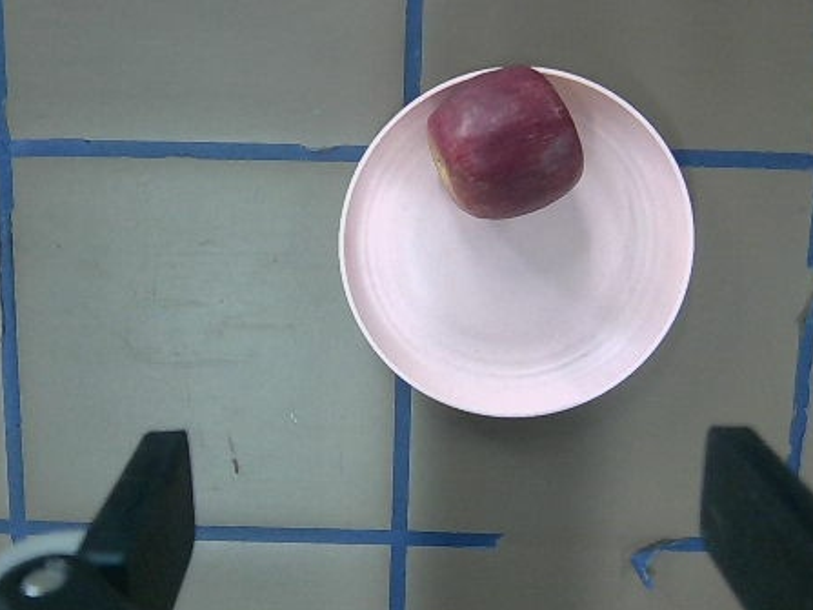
If the robot's other arm moved the apple at (504, 139) into line with this gripper, toward which side of the image would it move it? Answer in JSON. Answer: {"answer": "left"}
To land on the pale-pink plate at (521, 315), should the apple at (504, 139) move up or down on screen? Answer in JSON. Answer: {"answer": "down"}
which way from the pale-pink plate at (521, 315) are the jaws in the image, right or left? Answer in JSON. Answer: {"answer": "left"}
